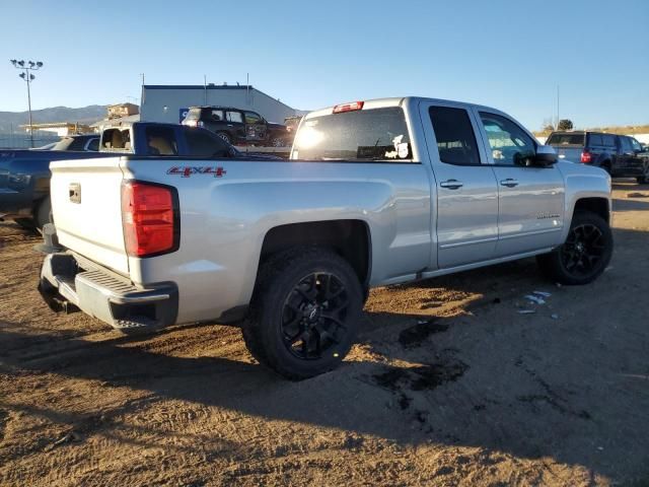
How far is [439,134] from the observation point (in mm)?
4414

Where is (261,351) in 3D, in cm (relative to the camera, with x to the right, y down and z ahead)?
(-41, 70, 321)

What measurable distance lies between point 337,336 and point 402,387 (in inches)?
22.4

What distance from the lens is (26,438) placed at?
272 cm

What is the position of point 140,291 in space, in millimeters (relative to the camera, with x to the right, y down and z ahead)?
(-1005, 263, 2697)

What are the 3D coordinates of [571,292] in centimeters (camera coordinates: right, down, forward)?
(279, 56, 559)

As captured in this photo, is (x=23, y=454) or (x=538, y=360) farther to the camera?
(x=538, y=360)

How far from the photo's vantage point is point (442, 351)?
13.0 ft

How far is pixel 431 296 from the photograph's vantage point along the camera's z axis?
17.7 feet

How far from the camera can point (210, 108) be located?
2142cm

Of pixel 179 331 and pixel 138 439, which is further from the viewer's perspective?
pixel 179 331

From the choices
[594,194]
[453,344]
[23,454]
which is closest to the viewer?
[23,454]

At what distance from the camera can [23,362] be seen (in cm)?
370

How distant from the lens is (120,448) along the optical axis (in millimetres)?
2643

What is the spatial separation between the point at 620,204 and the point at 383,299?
1186 cm

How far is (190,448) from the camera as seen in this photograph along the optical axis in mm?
2652

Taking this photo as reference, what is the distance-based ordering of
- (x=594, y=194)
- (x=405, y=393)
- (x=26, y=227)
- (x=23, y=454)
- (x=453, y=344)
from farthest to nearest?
(x=26, y=227)
(x=594, y=194)
(x=453, y=344)
(x=405, y=393)
(x=23, y=454)

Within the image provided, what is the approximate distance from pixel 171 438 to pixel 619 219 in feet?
37.4

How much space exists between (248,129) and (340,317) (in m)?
19.7

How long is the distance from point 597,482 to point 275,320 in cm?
195

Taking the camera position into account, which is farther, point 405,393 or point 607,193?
point 607,193

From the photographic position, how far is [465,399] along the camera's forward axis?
322 centimetres

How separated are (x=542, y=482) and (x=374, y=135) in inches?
122
